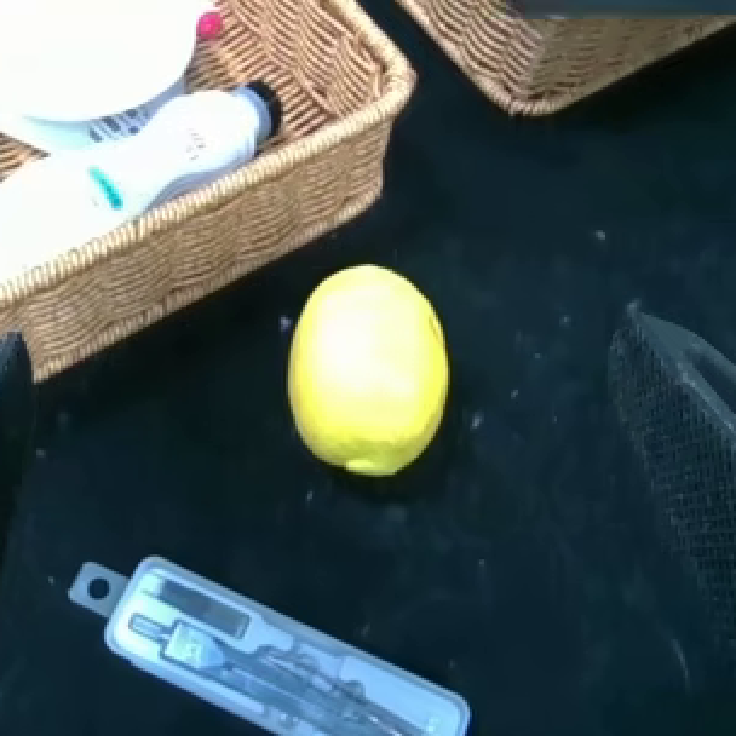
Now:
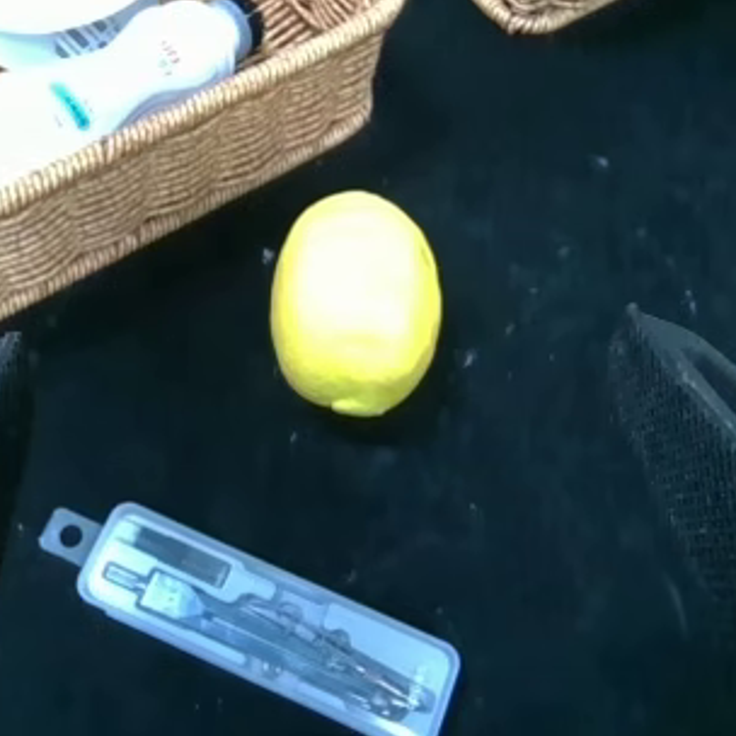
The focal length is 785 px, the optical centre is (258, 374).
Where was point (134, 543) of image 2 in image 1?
[158, 595]
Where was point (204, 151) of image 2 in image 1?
[227, 227]
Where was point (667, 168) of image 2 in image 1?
[661, 240]
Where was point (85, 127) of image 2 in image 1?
[118, 206]
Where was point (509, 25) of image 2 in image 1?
[510, 108]
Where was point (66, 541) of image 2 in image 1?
[94, 593]
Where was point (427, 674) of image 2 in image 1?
[438, 725]
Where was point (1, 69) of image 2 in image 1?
[44, 153]
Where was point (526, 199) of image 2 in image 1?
[528, 270]
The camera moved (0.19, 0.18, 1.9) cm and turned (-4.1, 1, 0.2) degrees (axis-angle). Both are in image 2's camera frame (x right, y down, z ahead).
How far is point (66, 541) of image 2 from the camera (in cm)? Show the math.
Match in image 1: (94, 593)
Lens distortion: small
With the camera's turn undone = (94, 593) rotated by (4.1, -1, -0.2) degrees = (83, 535)
Shift in x = 83 - 66 = 17 px
Pixels from centre = 83 - 258 = -175 px
Depth = (focal length * move right - pixels from centre * move ahead) / shift = (785 * 0.19 - (-175) * 1.9) / 17 = (149.15 - (-332.5)) / 17 = 481.65 / 17 = 28.3 cm
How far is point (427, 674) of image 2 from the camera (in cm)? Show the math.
Match in image 1: (438, 725)
Lens distortion: small
With the camera's turn undone = (438, 725) rotated by (4.1, -1, -0.2) degrees = (420, 658)
Shift in y = 658 - 674 = -16 px
Pixels from centre = 658 - 374 = 284 px
Depth = (focal length * move down - pixels from centre * move ahead) / shift = (785 * 0.18 - 284 * 1.9) / (-16) = (141.3 - 539.6) / (-16) = -398.3 / (-16) = 24.9 cm
